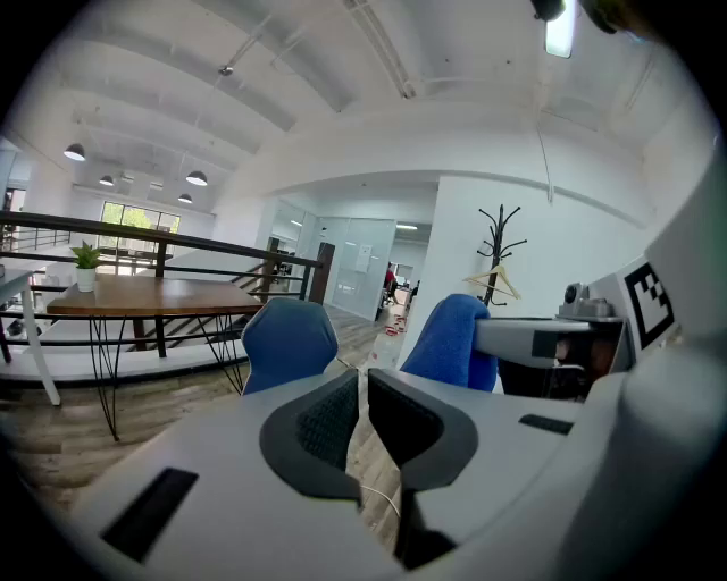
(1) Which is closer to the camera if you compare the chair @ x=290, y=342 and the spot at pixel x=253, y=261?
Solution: the chair @ x=290, y=342
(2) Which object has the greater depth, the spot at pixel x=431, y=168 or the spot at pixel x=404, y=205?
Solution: the spot at pixel x=404, y=205
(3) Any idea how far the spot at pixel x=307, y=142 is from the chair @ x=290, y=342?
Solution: 11.0 feet
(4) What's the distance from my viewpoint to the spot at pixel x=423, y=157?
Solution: 4.8 feet
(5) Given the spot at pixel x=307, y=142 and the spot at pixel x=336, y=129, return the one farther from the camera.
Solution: the spot at pixel x=307, y=142
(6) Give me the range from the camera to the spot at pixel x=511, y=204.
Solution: 3.6 feet
